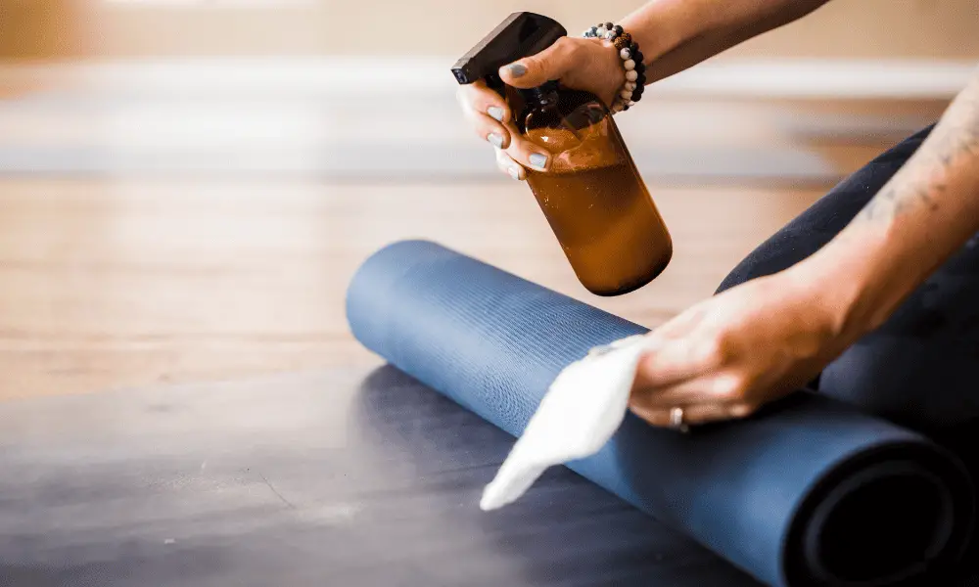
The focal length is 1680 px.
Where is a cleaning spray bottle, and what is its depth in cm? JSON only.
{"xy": [578, 166], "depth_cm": 122.2}
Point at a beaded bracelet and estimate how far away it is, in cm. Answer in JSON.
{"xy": [628, 63], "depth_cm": 135.4}
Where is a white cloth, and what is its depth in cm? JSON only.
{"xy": [570, 419], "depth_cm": 103.1}
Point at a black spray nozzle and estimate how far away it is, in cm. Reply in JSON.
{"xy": [507, 46], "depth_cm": 120.1}
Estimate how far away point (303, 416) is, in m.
1.359
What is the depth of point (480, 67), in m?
1.188
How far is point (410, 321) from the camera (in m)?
1.424
